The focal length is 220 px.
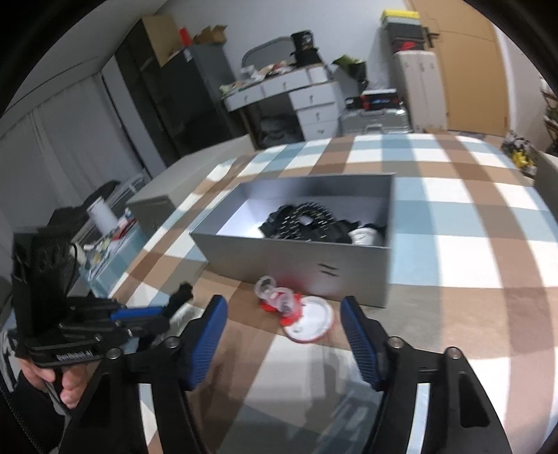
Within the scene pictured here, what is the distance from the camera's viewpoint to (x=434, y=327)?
120 mm

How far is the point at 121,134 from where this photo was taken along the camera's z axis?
2.205 metres

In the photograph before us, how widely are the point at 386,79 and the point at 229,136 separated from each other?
4.888 ft

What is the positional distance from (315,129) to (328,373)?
1.760m

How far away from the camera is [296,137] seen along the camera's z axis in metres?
1.767

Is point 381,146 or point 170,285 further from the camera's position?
point 381,146

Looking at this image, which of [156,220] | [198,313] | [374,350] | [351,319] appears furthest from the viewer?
[156,220]

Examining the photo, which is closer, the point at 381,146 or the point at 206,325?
the point at 206,325

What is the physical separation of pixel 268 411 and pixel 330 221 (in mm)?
179

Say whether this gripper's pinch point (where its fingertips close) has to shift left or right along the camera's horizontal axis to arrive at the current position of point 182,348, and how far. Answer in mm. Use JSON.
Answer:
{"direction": "left", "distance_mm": 42}

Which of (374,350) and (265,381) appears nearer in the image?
(374,350)

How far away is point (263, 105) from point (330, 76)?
85.2 cm

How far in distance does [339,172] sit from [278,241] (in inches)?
9.57

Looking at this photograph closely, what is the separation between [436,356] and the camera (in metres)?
0.064

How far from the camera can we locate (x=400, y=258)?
0.580ft

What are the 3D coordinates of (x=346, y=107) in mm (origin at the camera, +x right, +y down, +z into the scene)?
(431, -948, 1246)

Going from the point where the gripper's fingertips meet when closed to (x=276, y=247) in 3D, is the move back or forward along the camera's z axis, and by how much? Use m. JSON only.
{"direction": "forward", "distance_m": 0.023}

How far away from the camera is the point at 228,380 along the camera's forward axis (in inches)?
5.57

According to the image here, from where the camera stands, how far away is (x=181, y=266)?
282 millimetres

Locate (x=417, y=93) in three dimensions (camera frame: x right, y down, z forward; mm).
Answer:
(891, -1007, 983)

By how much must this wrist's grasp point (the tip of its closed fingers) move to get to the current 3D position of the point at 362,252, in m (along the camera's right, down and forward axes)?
(0.044, -0.031, -0.009)

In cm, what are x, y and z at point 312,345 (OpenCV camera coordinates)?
(2.0, 7.7, 14.7)

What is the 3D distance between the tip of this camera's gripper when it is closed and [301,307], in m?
0.043

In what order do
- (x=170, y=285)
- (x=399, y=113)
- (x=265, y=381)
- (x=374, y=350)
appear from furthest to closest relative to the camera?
(x=399, y=113) → (x=170, y=285) → (x=265, y=381) → (x=374, y=350)

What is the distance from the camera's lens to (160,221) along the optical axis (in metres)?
0.566

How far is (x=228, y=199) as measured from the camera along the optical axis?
245 mm

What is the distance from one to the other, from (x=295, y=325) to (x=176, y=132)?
2.621m
